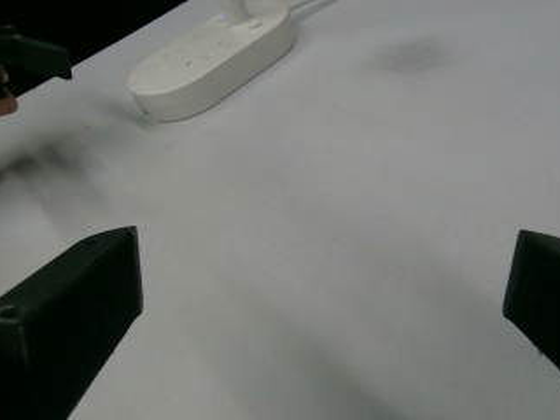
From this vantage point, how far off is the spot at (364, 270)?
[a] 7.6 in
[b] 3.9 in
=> [a]
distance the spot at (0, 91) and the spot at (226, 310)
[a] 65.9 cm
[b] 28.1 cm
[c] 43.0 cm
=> [b]
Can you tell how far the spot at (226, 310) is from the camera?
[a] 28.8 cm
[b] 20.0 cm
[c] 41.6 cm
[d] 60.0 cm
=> [b]
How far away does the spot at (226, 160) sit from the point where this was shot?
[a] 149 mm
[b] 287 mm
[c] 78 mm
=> [b]
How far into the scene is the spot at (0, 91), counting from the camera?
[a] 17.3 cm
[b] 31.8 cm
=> [b]
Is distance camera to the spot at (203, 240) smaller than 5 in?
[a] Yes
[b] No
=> [b]
